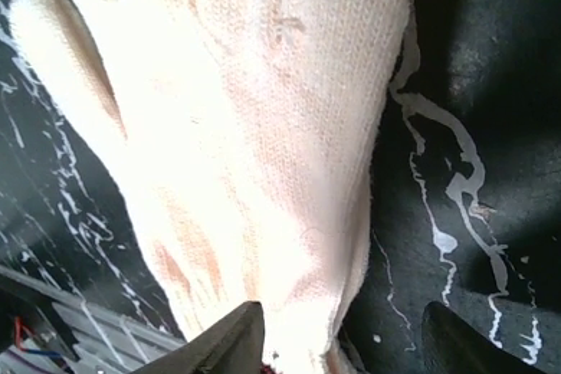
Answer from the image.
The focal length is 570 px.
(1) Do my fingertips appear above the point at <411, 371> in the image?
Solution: yes
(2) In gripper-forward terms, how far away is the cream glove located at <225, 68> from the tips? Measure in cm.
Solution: 3.1cm
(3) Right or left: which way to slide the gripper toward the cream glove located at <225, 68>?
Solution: left
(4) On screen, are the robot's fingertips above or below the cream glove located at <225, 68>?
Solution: below
